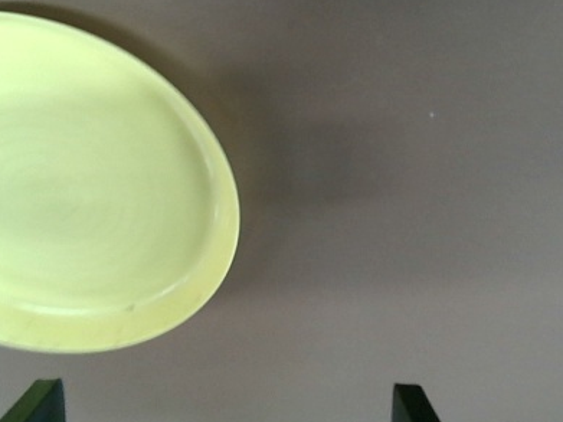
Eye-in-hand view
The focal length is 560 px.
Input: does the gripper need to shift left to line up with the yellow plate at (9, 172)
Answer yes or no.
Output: yes
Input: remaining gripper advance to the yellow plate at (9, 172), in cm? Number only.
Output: 10.0
